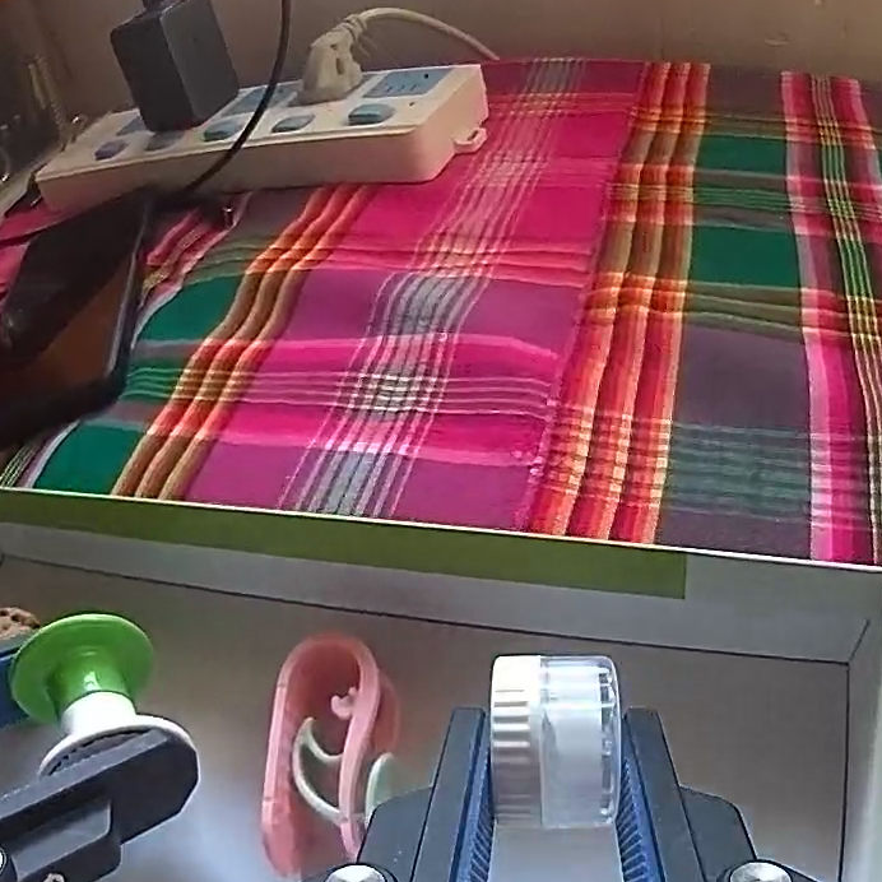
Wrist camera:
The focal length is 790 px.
A tray lid slides in from the camera's right side. Which is hidden first: the white ribbed lid or the pink clip? the white ribbed lid
To correct an aim that landed on the white ribbed lid when the pink clip was the target, which way in the image should it move, left or right? left
To move the spool away from the middle of the image, do I slide it right or left? left
Gust hitting the spool on its centre-facing side: would it move left or right in the photo? left
